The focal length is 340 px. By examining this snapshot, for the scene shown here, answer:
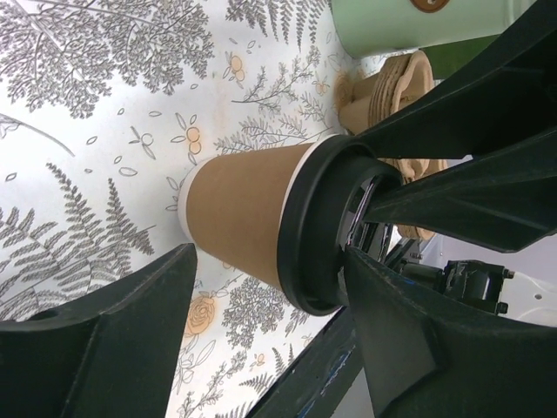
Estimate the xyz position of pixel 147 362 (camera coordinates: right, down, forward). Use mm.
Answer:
(-34, 41, 93)

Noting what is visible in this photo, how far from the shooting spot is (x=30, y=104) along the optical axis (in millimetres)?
142

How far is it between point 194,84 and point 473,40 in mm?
437

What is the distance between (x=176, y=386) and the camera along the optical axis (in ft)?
0.727

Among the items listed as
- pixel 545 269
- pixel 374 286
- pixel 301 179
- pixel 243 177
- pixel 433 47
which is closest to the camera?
pixel 374 286

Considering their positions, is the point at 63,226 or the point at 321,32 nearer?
the point at 63,226

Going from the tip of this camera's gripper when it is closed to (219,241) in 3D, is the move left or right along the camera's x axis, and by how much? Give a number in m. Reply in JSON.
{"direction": "left", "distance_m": 0.026}

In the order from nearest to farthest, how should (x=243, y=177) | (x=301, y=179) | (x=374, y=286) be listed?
(x=374, y=286)
(x=301, y=179)
(x=243, y=177)

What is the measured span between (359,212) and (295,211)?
0.104ft

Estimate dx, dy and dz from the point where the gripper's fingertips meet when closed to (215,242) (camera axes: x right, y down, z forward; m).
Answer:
(-0.029, -0.002, 0.033)

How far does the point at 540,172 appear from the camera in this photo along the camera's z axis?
12.6cm

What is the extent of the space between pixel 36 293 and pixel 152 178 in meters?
0.078

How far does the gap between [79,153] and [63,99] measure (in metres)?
0.024

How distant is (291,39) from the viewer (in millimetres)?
271

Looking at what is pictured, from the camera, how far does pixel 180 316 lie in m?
0.125

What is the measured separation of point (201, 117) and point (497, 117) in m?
0.162

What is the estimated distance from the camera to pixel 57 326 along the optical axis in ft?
0.198

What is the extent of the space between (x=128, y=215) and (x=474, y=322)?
165mm

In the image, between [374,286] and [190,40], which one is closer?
[374,286]

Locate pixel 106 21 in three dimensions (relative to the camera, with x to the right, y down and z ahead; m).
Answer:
(-0.079, -0.091, 0.162)

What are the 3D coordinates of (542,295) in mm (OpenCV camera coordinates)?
(323, 99, 402)

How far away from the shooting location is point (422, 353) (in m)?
0.070

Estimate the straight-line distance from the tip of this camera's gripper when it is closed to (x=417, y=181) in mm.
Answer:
73

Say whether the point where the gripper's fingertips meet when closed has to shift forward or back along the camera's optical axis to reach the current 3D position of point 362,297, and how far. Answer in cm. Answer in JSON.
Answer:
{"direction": "back", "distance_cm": 3.3}

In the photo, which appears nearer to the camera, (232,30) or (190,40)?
(190,40)

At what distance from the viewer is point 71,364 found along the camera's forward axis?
0.058 m

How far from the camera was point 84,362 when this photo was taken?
62 mm
